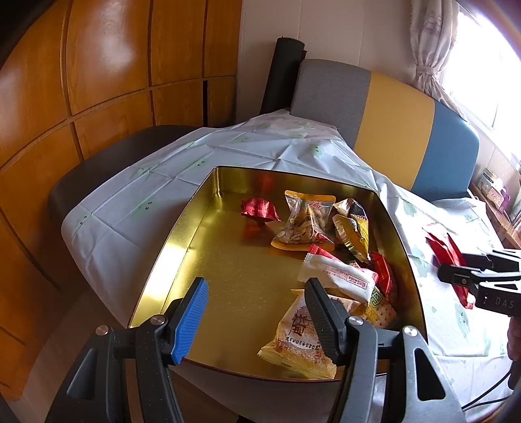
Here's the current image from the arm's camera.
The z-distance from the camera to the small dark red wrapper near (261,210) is 27.5 centimetres.
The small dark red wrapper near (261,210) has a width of 4.7 centimetres.
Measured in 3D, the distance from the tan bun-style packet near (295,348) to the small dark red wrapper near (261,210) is 18.2 centimetres.
